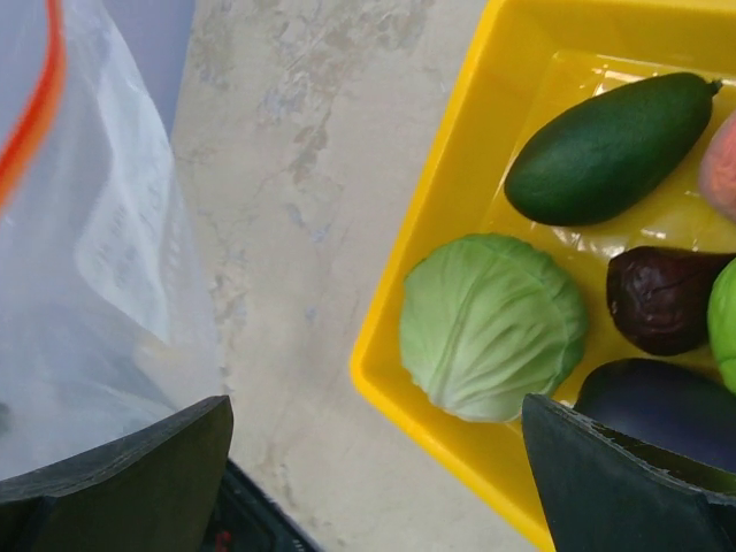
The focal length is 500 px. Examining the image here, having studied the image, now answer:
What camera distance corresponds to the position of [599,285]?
0.878 feet

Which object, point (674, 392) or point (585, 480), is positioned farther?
point (674, 392)

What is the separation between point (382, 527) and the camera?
369mm

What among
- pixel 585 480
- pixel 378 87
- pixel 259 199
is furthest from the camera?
pixel 259 199

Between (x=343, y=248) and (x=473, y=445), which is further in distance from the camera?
(x=343, y=248)

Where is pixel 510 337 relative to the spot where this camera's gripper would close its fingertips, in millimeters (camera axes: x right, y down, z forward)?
(63, -10, 77)

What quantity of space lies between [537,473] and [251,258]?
0.419 m

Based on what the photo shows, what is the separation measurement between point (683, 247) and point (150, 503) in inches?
9.92

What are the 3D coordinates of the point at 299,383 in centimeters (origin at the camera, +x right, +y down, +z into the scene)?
(-6.1, 9.5, 44.4)

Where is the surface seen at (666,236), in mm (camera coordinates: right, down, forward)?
(150, -20, 246)

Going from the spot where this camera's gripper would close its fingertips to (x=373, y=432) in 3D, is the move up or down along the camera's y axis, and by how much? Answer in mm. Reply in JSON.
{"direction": "down", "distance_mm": 82}

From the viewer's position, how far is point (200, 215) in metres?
0.584

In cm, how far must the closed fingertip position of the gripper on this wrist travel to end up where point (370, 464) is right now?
25.8

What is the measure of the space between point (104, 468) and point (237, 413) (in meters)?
0.448

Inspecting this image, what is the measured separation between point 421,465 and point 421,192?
19.1 centimetres

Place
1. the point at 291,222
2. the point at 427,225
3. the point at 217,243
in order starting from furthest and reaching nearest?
the point at 217,243, the point at 291,222, the point at 427,225

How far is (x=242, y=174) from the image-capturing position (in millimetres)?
528

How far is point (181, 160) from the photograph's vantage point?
0.626 meters

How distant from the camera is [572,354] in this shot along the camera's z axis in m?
0.234

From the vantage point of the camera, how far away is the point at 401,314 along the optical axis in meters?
0.265

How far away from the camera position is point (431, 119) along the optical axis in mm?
360

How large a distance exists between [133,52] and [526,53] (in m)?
0.523

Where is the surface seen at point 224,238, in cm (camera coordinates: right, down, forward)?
(-15.4, -4.0, 54.4)

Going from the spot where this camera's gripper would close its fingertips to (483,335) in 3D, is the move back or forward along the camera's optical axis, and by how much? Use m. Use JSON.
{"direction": "forward", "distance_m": 0.080}

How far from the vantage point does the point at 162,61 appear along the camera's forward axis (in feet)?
2.072

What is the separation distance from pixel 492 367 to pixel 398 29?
0.933ft

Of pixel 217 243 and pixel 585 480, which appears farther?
pixel 217 243
